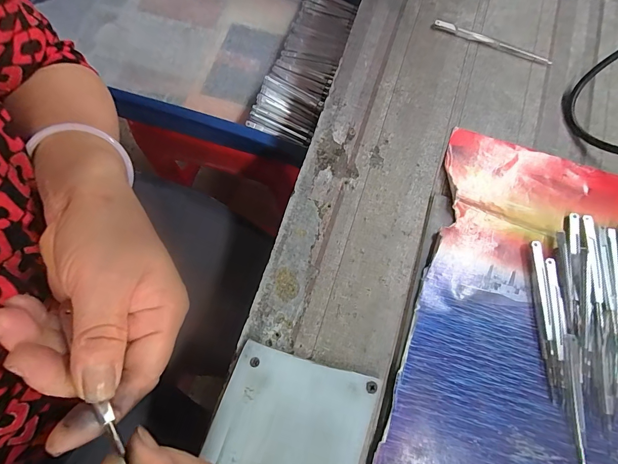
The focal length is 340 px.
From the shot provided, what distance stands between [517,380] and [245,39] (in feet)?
1.693

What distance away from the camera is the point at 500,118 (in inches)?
10.94

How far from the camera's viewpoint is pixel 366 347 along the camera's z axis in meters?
0.237

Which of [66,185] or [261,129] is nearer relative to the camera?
[66,185]

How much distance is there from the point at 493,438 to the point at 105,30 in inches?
25.68

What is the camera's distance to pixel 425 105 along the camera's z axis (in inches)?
11.10

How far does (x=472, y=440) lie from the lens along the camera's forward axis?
0.721 ft

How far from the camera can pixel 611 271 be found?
9.19 inches

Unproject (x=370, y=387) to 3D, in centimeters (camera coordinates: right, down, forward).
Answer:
(4.0, 10.1, 22.2)

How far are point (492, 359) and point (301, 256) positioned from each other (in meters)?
0.151

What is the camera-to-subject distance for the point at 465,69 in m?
0.291

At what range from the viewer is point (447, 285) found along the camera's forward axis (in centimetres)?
24.4

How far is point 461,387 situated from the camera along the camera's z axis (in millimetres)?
228

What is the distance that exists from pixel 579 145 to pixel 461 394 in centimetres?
22.4

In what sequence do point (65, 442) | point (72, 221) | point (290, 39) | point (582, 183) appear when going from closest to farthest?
point (65, 442), point (72, 221), point (582, 183), point (290, 39)

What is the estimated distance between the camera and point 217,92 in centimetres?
47.3

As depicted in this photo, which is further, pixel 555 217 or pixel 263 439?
pixel 555 217

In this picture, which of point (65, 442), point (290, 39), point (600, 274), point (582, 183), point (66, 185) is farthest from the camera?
point (290, 39)

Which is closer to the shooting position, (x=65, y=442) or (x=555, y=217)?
(x=65, y=442)

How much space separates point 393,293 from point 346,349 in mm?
52

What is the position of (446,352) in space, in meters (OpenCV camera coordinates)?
(0.095, 0.083, 0.233)

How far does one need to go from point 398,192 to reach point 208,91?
0.338 meters

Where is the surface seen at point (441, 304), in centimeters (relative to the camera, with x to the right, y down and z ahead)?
(9.5, 5.2, 24.0)
